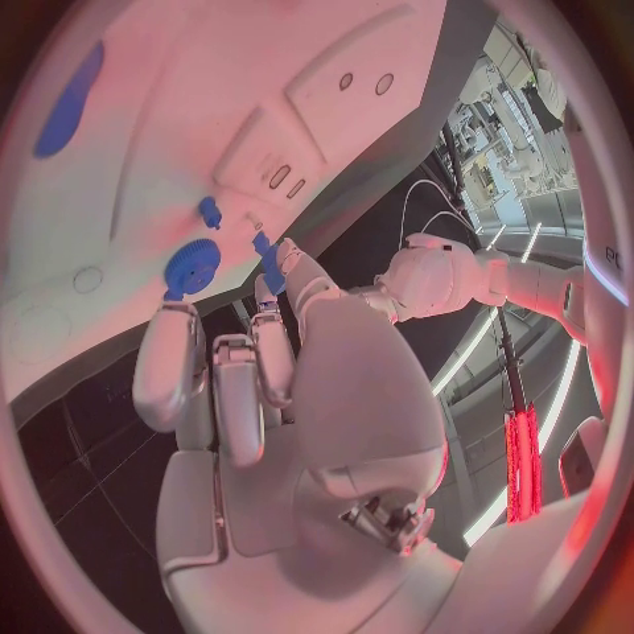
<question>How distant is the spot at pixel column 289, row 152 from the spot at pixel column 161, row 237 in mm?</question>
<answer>112</answer>
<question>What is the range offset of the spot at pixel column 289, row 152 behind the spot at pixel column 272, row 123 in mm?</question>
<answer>33</answer>
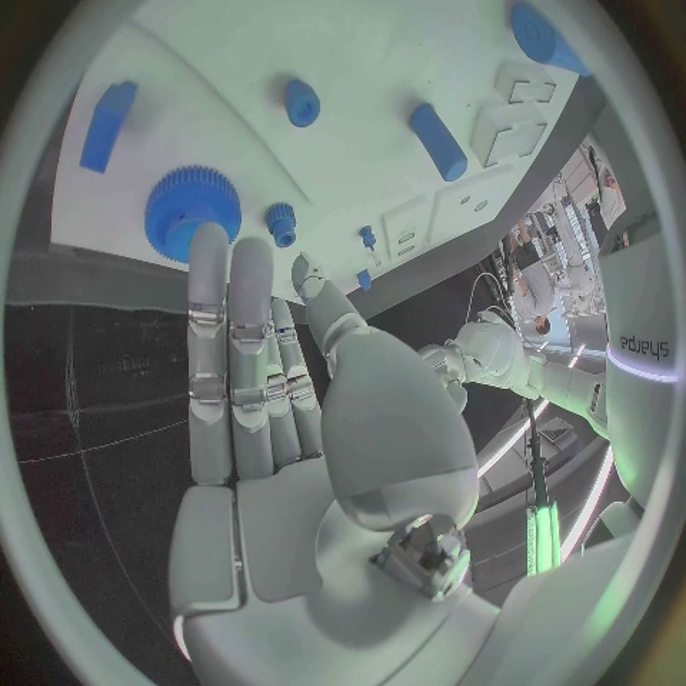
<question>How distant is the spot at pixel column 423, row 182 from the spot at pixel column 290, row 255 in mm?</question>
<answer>142</answer>
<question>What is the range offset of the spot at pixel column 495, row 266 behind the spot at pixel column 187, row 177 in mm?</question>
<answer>578</answer>
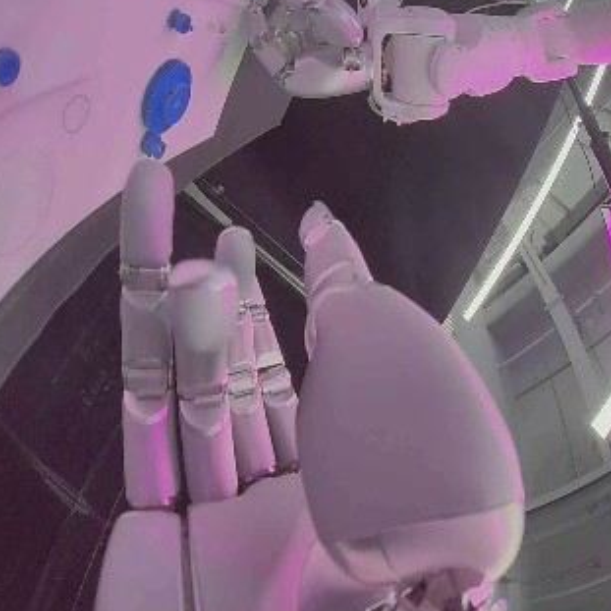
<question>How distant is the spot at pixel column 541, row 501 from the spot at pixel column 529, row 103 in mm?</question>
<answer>1891</answer>
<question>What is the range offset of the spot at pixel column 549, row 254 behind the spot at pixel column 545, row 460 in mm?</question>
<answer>680</answer>
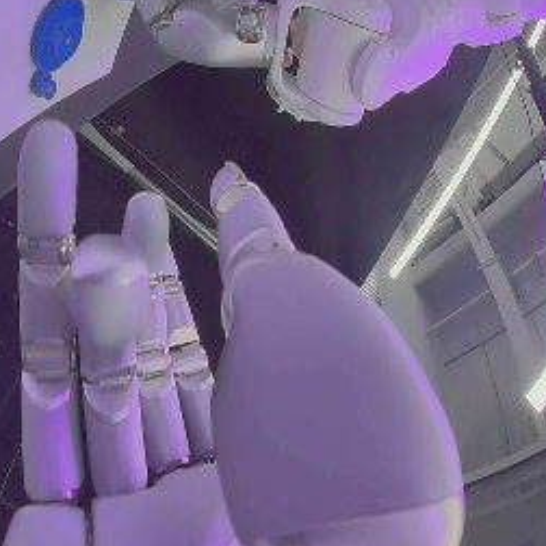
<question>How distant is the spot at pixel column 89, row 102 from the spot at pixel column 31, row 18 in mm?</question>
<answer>201</answer>
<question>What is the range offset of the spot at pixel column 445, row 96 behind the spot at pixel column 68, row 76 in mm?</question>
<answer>894</answer>
